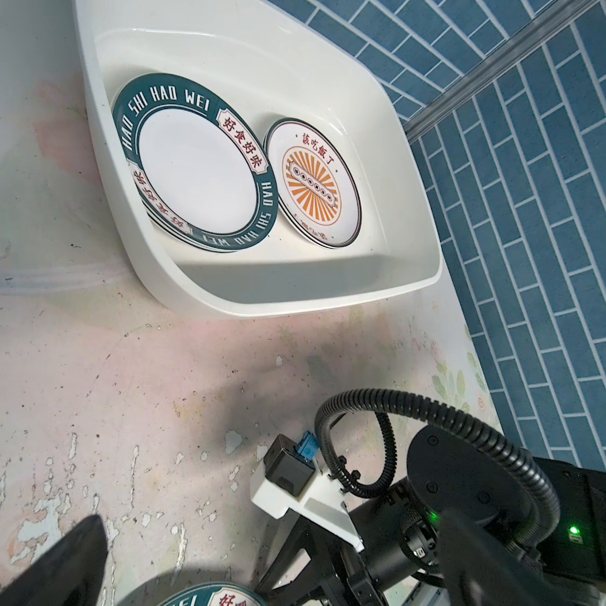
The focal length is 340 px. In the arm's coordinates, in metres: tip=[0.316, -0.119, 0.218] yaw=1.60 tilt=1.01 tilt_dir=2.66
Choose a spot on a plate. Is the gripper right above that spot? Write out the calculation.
Plate: pixel (201, 171)
Spot straight below the gripper: (102, 485)
Gap right in the picture ≈ 0.043 m
Gap up in the picture ≈ 0.276 m
Picture right, in the arm's axes = (cos(yaw), sin(yaw)) = (cos(1.60), sin(1.60)) = (-0.029, 1.000)
Picture up, in the arm's axes = (-sin(yaw), cos(yaw)) = (-1.000, -0.029)
Move = gap right × picture right + gap up × picture up = 0.043 × (-0.029, 1.000) + 0.276 × (-1.000, -0.029) = (-0.277, 0.035) m
Goal = tip + move = (0.316, -0.119) + (-0.277, 0.035) = (0.039, -0.084) m
Length of the move = √((-0.277)² + 0.035²) = 0.279 m
Lined up (within 0.02 m)? 0.279 ≥ 0.02, so no
